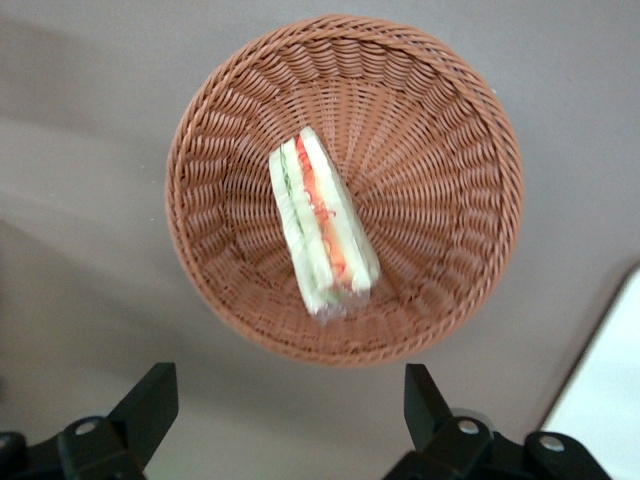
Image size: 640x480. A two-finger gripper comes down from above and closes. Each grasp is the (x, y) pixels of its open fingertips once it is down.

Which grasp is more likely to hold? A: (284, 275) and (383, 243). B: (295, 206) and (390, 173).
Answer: A

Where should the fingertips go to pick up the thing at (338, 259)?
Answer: [[289, 291], [373, 223]]

